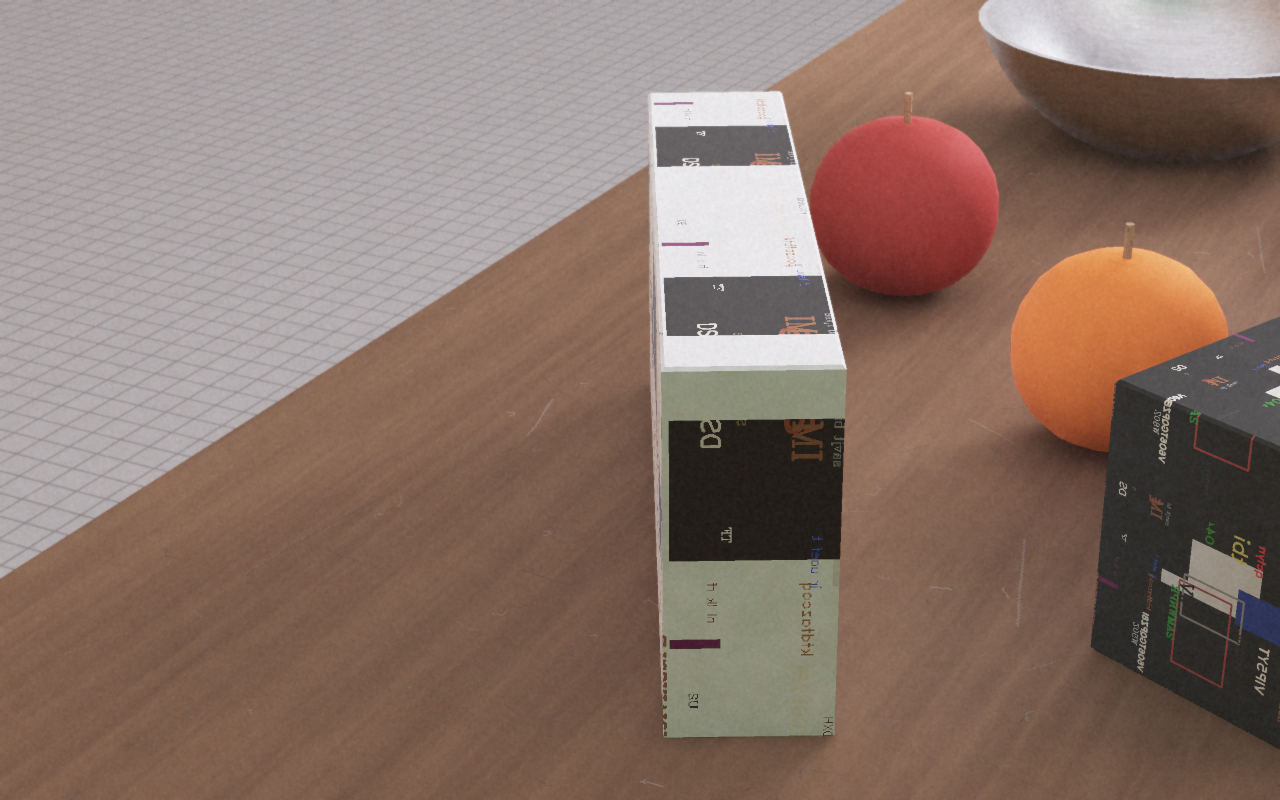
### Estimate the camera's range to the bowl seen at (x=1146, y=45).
94.0 centimeters

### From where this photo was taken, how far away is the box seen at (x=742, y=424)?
46.5 centimeters

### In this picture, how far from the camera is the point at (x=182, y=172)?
280.8 centimeters

